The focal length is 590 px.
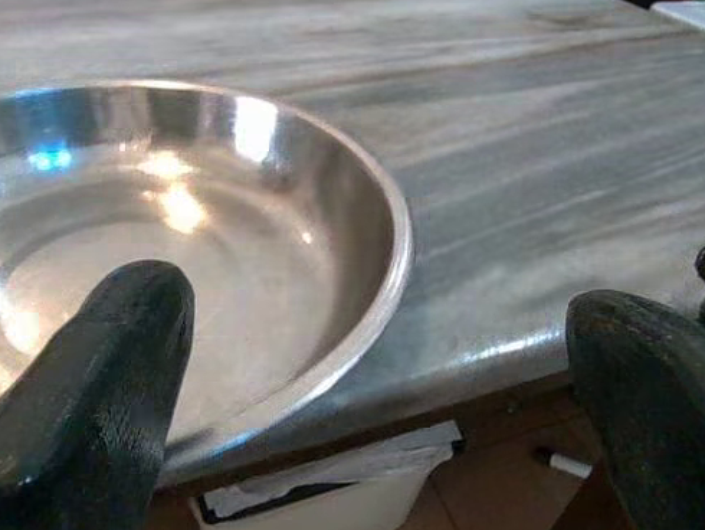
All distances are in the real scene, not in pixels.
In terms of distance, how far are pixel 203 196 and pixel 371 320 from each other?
0.315 ft

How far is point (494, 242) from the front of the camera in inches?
7.77

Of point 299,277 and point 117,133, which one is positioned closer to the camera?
point 299,277

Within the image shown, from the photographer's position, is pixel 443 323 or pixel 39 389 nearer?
pixel 39 389

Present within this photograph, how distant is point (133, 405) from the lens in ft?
0.235

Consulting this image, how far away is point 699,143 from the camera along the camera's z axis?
268 millimetres

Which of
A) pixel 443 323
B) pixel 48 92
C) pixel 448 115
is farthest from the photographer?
pixel 448 115

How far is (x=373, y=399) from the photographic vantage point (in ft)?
0.485

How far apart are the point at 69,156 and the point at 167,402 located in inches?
6.00

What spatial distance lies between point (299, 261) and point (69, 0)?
0.970 ft

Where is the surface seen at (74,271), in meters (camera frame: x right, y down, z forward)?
(-0.083, 0.002, 0.171)

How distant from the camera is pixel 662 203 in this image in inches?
8.85

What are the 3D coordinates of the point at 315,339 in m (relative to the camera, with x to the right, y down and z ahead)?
(-0.010, 0.020, 0.158)

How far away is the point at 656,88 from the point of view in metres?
0.317

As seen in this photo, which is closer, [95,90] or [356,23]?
[95,90]

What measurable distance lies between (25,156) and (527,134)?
0.661ft

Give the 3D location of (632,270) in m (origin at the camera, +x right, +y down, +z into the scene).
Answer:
(0.091, 0.002, 0.192)

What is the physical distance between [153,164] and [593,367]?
0.562ft

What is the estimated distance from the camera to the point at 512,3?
420 mm

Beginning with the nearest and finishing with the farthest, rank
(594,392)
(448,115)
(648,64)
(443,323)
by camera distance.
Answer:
(594,392) < (443,323) < (448,115) < (648,64)

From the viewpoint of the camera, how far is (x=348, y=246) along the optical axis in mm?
183

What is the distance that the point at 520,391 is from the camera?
0.165 metres

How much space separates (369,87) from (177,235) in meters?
0.143
